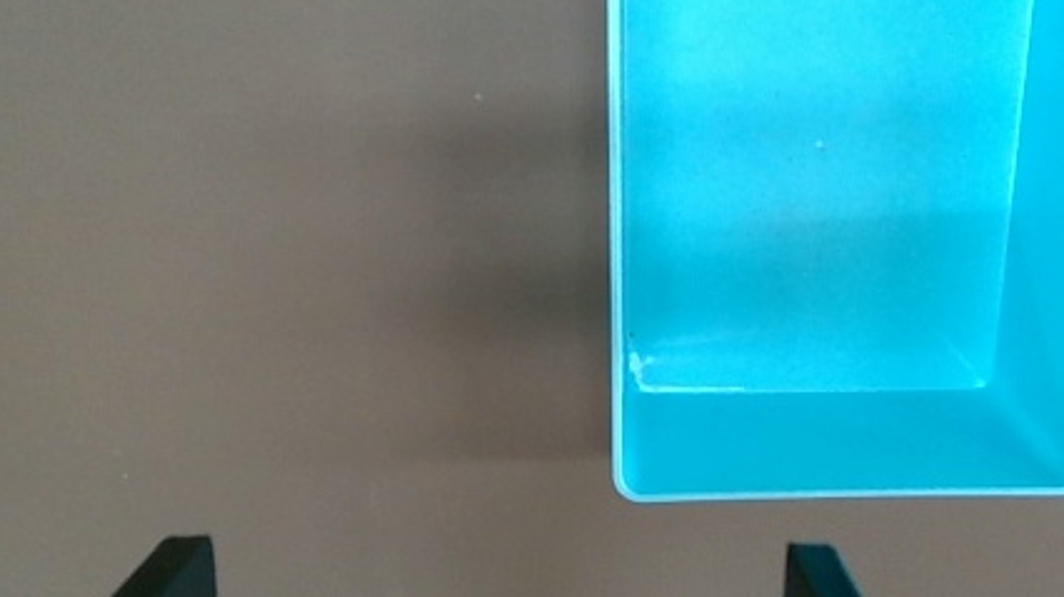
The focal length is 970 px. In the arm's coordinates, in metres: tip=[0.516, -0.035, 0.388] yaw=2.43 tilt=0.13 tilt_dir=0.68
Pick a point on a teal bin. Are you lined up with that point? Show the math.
Teal bin: at (885, 26)
Going straight down, the gripper lands at: (562, 151)
Gap right in the image ≈ 0.175 m
Gap up in the image ≈ 0.068 m
Image right, in the arm's axes = (cos(yaw), sin(yaw)) = (cos(2.43), sin(2.43)) = (-0.757, 0.653)
Image up, in the arm's axes = (-sin(yaw), cos(yaw)) = (-0.653, -0.757)
Move = gap right × image right + gap up × image up = 0.175 × (-0.757, 0.653) + 0.068 × (-0.653, -0.757) = (-0.177, 0.063) m
Target = tip + move = (0.516, -0.035) + (-0.177, 0.063) = (0.339, 0.028) m
Length of the move = √((-0.177)² + 0.063²) = 0.188 m
Lined up (within 0.02 m)? 0.188 ≥ 0.02, so no
